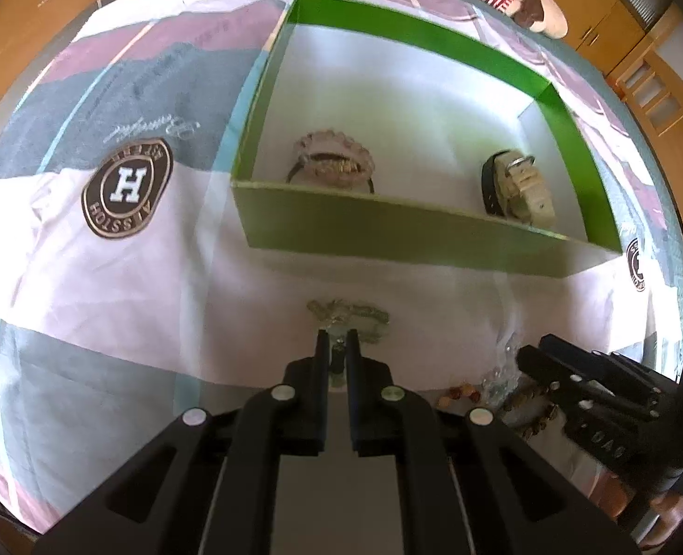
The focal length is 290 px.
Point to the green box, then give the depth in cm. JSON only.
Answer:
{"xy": [382, 230], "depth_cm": 12.9}

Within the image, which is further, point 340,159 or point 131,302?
point 340,159

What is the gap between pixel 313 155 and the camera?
0.572 ft

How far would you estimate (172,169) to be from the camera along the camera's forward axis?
15.7 centimetres

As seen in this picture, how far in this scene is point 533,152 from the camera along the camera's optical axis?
239 mm

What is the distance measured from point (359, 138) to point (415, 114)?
0.068 metres

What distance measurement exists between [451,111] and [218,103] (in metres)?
0.209

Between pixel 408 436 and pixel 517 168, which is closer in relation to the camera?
pixel 408 436

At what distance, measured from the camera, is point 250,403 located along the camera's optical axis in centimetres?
7.2

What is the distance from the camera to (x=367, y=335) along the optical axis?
15.9 centimetres

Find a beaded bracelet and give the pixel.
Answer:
(334,160)

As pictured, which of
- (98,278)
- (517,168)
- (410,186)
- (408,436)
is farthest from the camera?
(410,186)

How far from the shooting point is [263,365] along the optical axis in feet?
0.474

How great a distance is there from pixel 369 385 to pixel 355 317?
2.76 inches

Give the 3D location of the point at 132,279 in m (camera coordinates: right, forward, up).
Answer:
(-0.124, 0.138, -0.003)

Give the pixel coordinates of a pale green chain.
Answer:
(350, 316)

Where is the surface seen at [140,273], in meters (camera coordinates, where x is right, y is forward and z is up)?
(-0.119, 0.140, 0.001)

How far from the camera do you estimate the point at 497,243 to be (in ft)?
0.450

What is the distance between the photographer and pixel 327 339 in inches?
4.62

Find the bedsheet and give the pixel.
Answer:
(80,258)

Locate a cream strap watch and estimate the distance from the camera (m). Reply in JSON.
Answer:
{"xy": [520, 188], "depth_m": 0.151}

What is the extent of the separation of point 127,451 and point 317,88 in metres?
0.296
